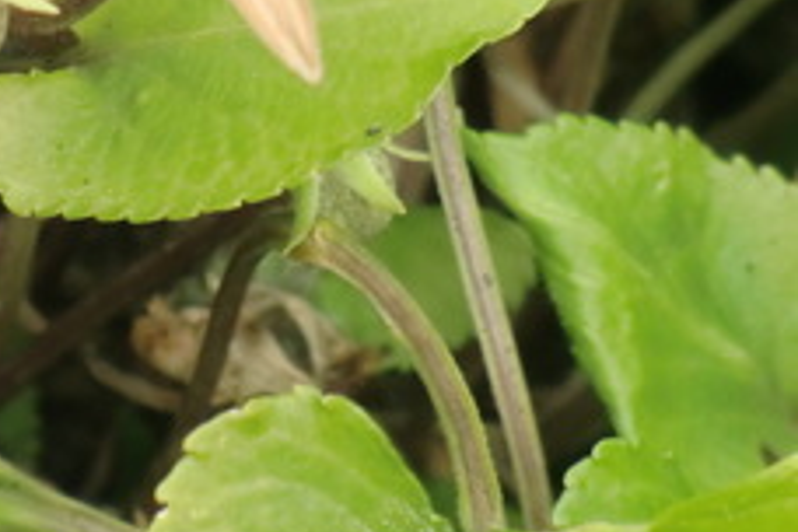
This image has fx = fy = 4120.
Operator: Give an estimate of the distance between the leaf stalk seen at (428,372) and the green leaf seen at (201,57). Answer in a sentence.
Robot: I'd say 1.8 centimetres.
